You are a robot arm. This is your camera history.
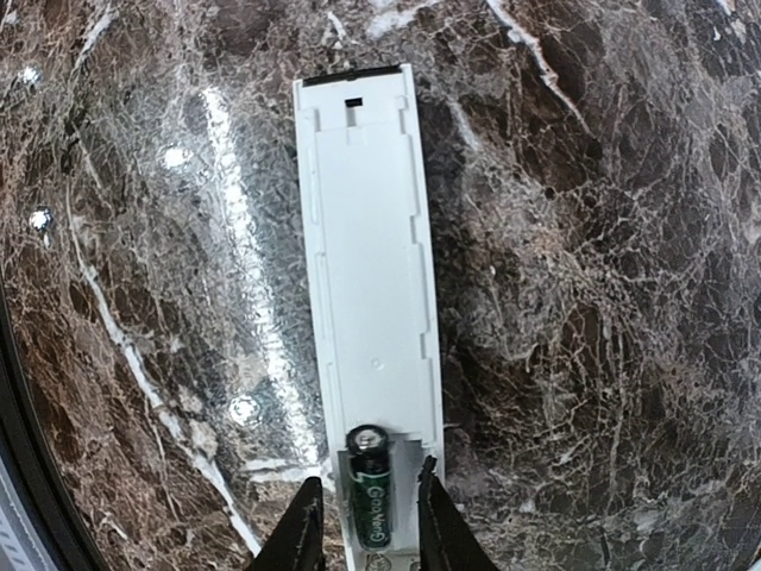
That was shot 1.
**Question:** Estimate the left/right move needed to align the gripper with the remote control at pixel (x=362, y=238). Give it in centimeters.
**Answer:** Something like 0.2 centimetres left.

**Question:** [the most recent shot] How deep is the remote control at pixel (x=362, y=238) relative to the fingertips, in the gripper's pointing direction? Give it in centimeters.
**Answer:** About 2.4 centimetres, forward only.

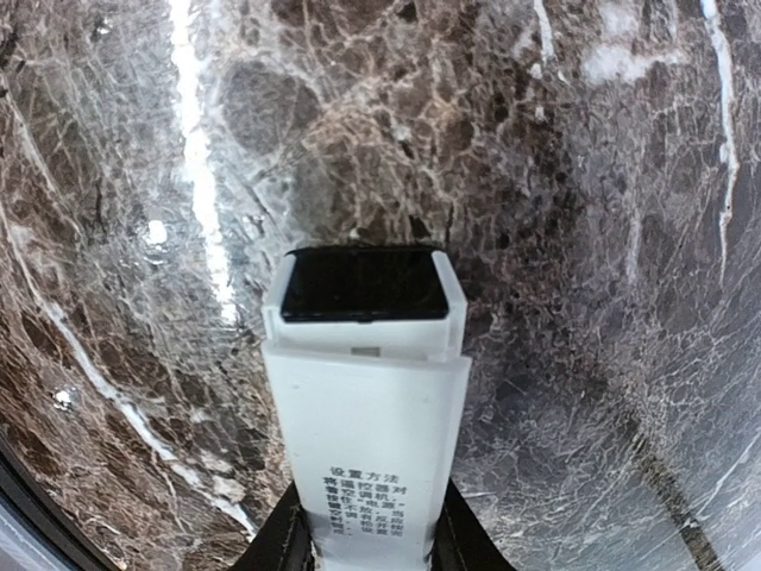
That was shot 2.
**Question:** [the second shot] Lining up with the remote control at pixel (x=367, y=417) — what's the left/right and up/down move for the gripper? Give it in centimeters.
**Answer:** You'd go 0.1 centimetres left and 4.3 centimetres up.

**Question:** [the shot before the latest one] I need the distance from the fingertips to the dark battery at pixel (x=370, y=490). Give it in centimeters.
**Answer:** 0.4 centimetres.

